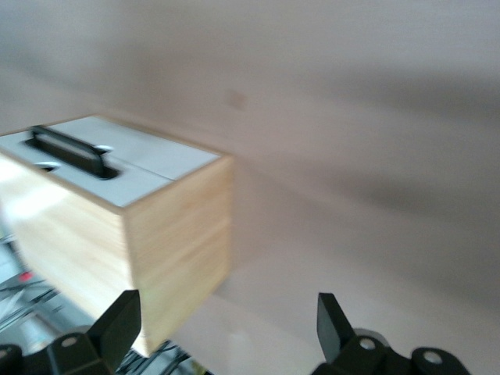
[INFO] end effector lateral offset to the handle (centimeters; use signs: + is right): -23.9
[INFO] the handle distance to camera (centimeters): 41.1
[INFO] in-hand camera vertical offset from the gripper's centerline to the handle (centimeters; use signs: + is up): 8.5
